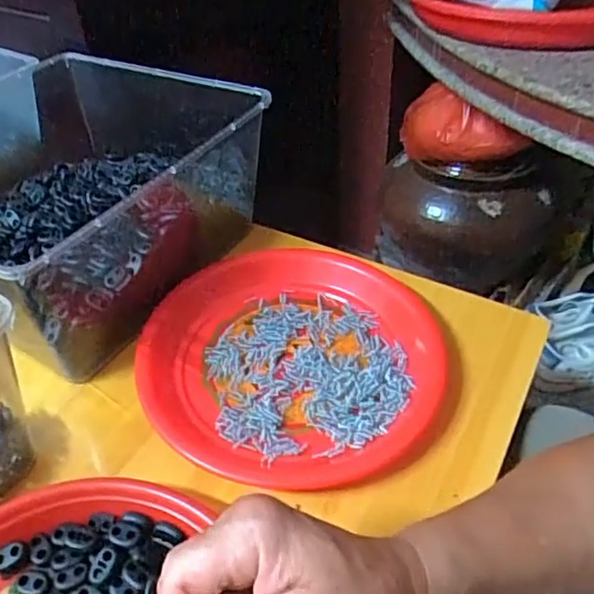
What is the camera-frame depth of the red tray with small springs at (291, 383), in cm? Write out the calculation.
Edge pixels: (133, 370), (450, 370)
Physical size across the view ~ 25.2 cm
Apparent size = 450 - 133 = 317 px
Focal length ~ 580 px
Distance from the camera = focal length * physical size / apparent size = 580 * 25.2 / 317 = 46.1 cm
